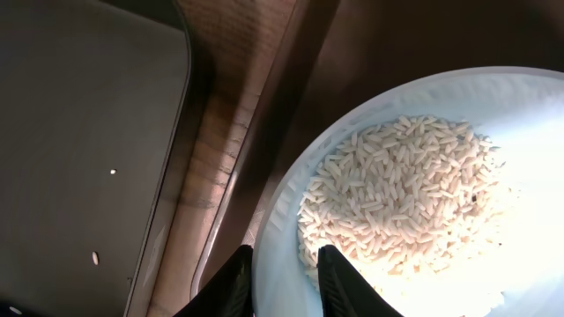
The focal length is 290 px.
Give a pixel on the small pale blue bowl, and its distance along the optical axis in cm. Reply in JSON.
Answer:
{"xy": [423, 105], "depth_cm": 9.9}

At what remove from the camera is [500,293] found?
0.369ft

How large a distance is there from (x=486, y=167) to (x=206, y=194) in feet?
0.369

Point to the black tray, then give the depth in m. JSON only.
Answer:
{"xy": [79, 132], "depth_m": 0.126}

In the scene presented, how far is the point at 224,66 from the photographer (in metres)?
0.116

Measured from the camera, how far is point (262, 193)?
0.411ft

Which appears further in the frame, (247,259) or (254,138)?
(254,138)

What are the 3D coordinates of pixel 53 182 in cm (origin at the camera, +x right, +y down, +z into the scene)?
(-10.8, 1.1, 13.2)

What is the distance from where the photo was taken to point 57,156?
0.129 meters

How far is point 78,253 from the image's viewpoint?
5.45 inches

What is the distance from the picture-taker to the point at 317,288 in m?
0.114

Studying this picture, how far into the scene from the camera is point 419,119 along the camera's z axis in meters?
0.103

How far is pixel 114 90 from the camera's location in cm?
12.1

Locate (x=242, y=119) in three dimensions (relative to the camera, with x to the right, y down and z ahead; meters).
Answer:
(-0.018, -0.017, 0.120)

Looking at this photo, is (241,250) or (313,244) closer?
(241,250)

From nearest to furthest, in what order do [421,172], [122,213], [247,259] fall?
[247,259] → [421,172] → [122,213]

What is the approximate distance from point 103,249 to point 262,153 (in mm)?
92

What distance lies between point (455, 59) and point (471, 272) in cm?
8.3

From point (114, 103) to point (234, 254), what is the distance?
0.286 ft
